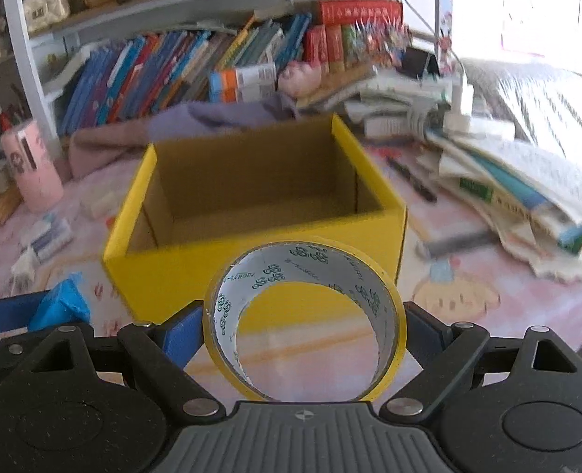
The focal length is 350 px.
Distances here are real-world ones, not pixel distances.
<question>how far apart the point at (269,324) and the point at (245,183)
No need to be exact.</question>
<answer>It comes to 207 mm.</answer>
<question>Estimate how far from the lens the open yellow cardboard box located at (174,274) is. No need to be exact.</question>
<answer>248 mm.</answer>
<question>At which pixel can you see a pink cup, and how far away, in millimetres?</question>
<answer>(33,165), 487 mm</answer>
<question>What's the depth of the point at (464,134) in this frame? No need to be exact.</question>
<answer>485 mm from the camera.</answer>
